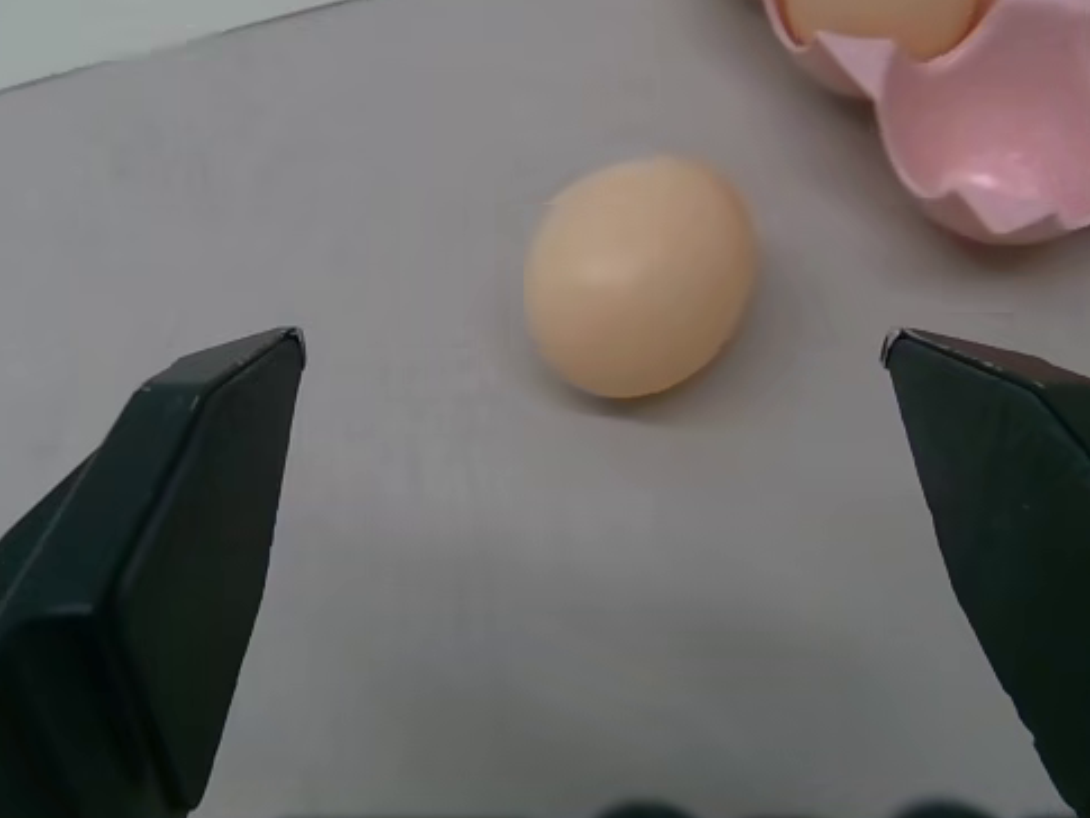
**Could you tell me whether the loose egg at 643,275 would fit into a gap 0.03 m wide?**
Nope.

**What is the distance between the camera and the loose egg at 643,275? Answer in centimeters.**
14.7 cm.

